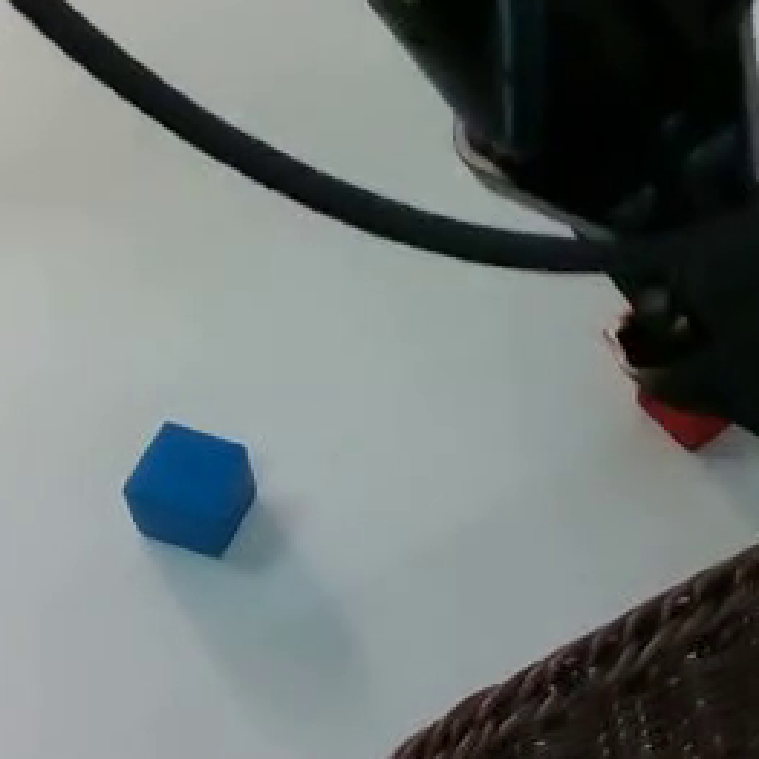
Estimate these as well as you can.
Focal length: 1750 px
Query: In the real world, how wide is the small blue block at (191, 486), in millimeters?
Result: 38mm.
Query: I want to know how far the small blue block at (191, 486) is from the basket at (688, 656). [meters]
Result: 0.169m.
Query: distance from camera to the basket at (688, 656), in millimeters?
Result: 470mm.
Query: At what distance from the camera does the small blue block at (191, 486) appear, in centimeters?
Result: 54.6cm.
